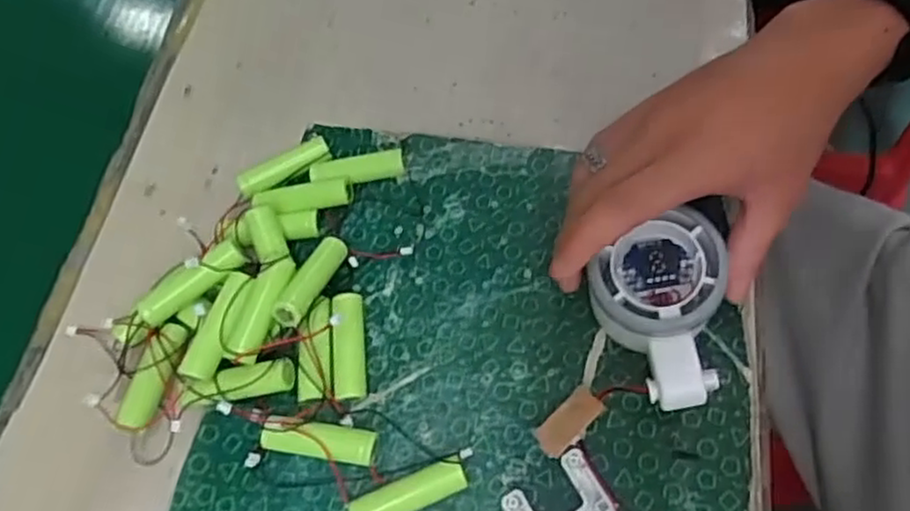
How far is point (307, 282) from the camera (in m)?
0.324
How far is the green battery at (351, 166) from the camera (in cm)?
37.1
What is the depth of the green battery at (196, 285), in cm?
31.8
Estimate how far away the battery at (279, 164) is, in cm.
37.2
